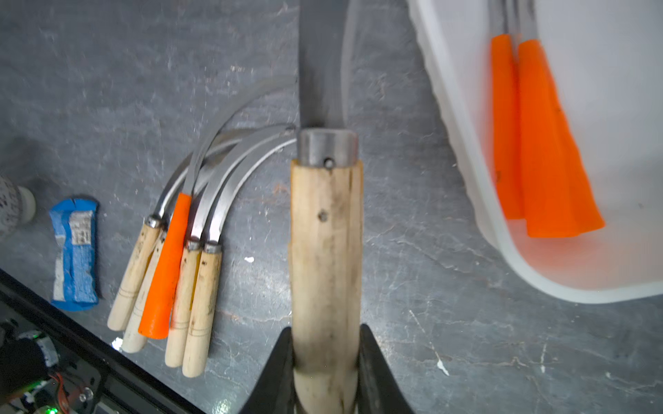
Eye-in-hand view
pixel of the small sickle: (324, 232)
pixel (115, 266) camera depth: 0.30m
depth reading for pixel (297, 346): 0.07m
